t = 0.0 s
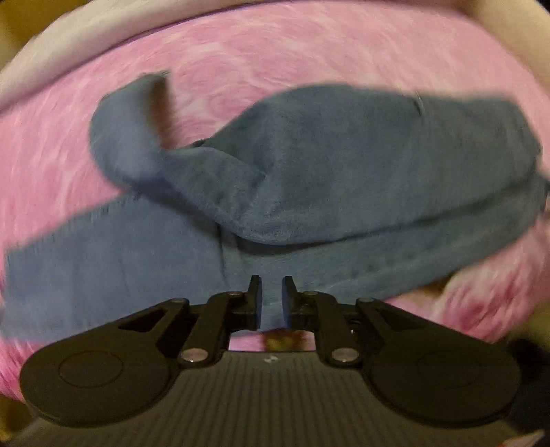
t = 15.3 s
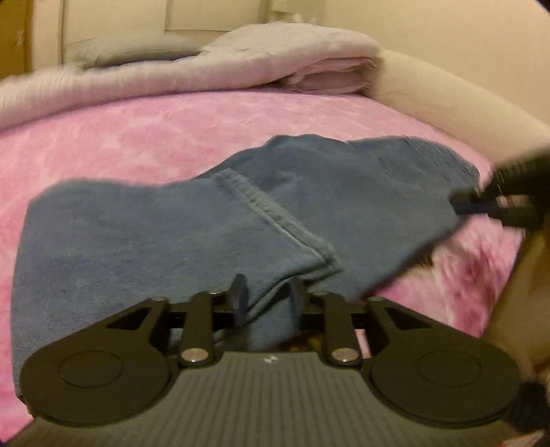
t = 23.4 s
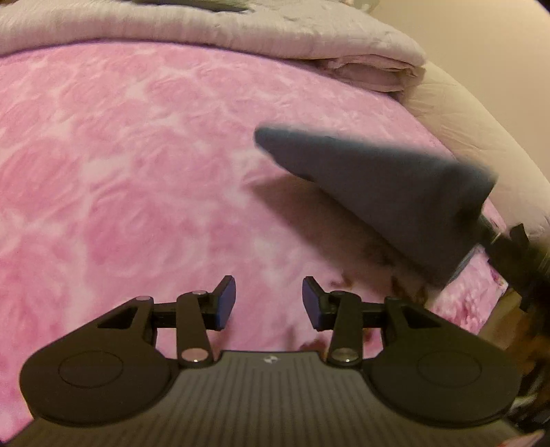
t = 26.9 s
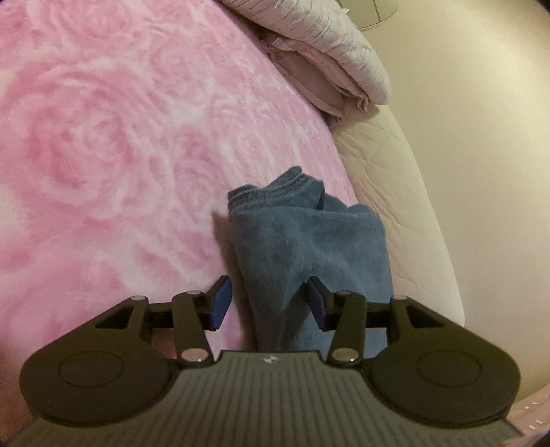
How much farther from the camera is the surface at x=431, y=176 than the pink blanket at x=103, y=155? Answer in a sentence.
My estimate is 75.7 centimetres.
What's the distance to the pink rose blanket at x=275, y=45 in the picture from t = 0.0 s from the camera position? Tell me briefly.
Close to 38.2 centimetres.
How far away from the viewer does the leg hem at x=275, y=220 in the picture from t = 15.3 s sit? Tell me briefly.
Close to 20.4 centimetres.
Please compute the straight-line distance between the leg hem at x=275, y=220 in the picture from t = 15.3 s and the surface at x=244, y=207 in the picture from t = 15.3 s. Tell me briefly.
About 3.1 centimetres, straight-line.
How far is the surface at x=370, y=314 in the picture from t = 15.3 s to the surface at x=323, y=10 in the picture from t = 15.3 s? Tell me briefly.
Just about 182.8 centimetres.
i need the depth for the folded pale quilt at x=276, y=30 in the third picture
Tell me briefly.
57.5 centimetres from the camera.
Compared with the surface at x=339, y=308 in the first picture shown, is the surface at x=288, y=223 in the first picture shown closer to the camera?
no
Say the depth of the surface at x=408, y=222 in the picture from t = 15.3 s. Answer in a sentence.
The surface at x=408, y=222 in the picture from t = 15.3 s sits about 24.2 centimetres away.
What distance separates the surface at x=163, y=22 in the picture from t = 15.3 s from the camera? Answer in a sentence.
The camera is 134.0 centimetres from the surface at x=163, y=22 in the picture from t = 15.3 s.
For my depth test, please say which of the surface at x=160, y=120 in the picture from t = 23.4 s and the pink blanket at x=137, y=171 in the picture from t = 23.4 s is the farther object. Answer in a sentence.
The surface at x=160, y=120 in the picture from t = 23.4 s is the farther one.
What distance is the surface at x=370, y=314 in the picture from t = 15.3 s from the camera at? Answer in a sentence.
I'd say 8.4 centimetres.
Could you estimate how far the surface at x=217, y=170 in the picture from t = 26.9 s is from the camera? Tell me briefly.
Depth: 20.1 centimetres.
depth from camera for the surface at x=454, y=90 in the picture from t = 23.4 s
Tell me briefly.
Looks like 73.8 centimetres.
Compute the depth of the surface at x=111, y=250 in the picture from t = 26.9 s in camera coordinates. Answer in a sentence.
It's about 9.8 centimetres away.
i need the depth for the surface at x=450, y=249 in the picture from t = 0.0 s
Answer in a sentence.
That's 20.6 centimetres.
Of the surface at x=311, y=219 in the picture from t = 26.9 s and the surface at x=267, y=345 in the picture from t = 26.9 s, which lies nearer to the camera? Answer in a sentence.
The nearer one is the surface at x=267, y=345 in the picture from t = 26.9 s.
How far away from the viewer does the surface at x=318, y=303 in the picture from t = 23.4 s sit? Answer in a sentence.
That's 10.0 centimetres.
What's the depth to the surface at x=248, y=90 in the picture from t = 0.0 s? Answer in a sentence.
Its depth is about 33.3 centimetres.
